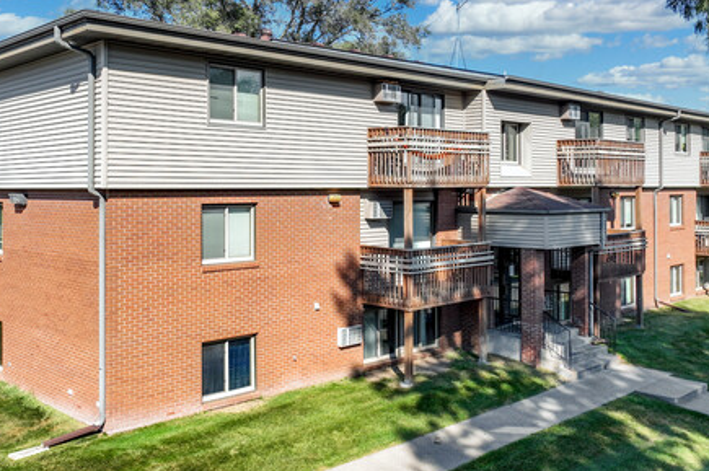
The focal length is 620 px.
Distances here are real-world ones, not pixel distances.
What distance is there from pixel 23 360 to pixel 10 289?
5.40 ft

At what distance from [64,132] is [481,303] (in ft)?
35.8

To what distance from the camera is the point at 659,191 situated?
2526cm

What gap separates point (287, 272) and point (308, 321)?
1302 mm

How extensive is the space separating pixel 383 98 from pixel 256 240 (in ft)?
15.9

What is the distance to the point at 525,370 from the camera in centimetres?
1608

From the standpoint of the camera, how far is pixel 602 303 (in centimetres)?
2151

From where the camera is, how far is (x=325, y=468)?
10.3 metres

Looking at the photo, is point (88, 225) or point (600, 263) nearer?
point (88, 225)

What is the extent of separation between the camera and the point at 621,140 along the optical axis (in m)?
22.7

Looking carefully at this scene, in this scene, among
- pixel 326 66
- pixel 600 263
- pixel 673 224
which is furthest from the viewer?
pixel 673 224

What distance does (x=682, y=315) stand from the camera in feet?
77.8

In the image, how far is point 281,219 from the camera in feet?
44.3

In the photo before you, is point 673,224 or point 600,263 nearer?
point 600,263

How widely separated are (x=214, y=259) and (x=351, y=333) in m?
4.10

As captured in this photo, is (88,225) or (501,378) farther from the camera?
(501,378)

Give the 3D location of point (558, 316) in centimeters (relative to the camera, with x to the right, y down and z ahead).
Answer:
(628, 250, 1977)

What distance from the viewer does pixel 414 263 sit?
1442 centimetres

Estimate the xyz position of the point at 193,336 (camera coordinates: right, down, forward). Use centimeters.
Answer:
(-313, 195, 1202)

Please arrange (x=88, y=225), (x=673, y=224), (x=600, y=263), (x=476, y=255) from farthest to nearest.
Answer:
1. (x=673, y=224)
2. (x=600, y=263)
3. (x=476, y=255)
4. (x=88, y=225)

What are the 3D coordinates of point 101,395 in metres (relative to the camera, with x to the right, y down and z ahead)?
(-4.51, 2.84, 11.02)

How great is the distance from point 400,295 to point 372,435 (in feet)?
11.8

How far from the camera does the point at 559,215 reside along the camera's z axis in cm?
1625
